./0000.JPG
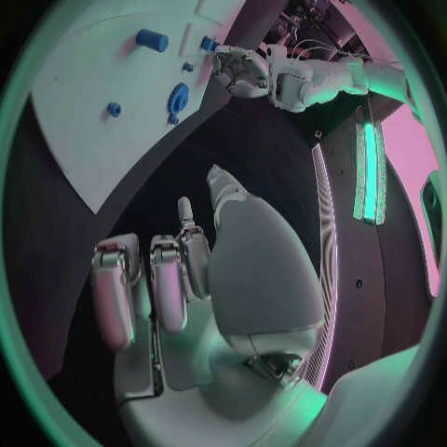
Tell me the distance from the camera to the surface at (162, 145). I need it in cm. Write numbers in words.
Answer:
Thirty-one centimetres.
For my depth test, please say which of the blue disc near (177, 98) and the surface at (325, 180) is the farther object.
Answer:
The surface at (325, 180).
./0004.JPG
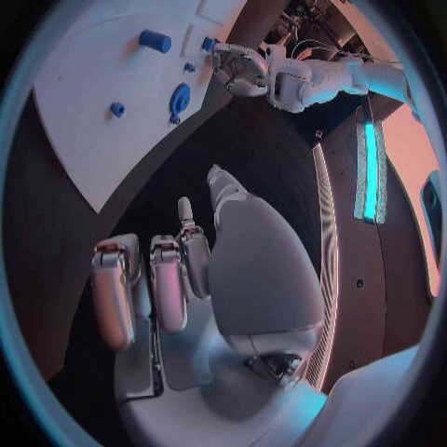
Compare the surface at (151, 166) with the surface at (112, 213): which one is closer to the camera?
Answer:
The surface at (112, 213).
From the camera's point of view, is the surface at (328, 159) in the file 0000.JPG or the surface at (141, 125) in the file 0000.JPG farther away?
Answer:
The surface at (328, 159) in the file 0000.JPG.
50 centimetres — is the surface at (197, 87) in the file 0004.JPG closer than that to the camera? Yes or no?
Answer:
Yes.
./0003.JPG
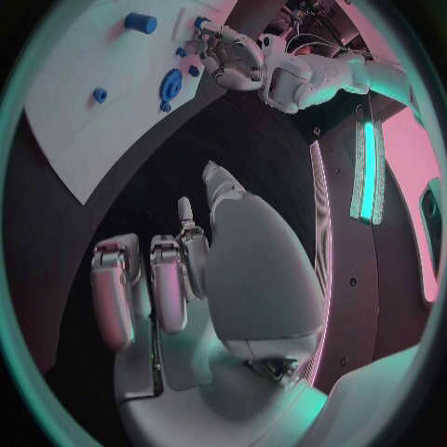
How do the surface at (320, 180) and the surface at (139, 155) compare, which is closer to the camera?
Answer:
The surface at (139, 155).
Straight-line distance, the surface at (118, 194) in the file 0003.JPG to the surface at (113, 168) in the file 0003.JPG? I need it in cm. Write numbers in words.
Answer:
Eight centimetres.
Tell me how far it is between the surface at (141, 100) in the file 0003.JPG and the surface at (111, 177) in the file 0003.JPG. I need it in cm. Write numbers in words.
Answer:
Fourteen centimetres.
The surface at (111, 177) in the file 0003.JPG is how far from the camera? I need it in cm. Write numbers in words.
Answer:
Twenty-one centimetres.
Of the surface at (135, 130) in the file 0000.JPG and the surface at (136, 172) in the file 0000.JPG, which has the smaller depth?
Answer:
The surface at (135, 130) in the file 0000.JPG.
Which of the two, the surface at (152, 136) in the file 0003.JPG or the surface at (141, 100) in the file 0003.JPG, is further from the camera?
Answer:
The surface at (152, 136) in the file 0003.JPG.
